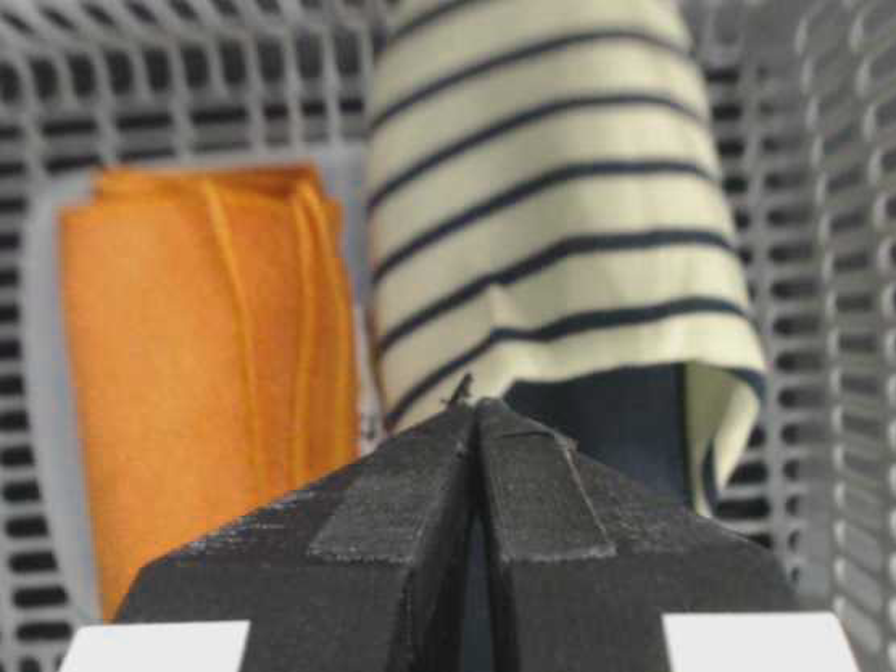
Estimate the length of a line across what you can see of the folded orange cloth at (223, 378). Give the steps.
Physical size ≈ 8.2 cm
Endpoints: (76, 399), (355, 360)
Size in pixels = sqrt((355 - 76)^2 + (399 - 360)^2) = 282 px
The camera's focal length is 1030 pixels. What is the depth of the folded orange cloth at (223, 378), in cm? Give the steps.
Depth = focal length * physical size / size in pixels = 1030 * 8.2 / 282 = 30.0 cm
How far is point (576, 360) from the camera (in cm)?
25.1
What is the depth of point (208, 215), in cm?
29.8
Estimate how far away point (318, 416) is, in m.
0.30
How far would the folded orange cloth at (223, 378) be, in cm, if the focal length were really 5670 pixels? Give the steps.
Depth = focal length * physical size / size in pixels = 5670 * 8.2 / 282 = 164.9 cm
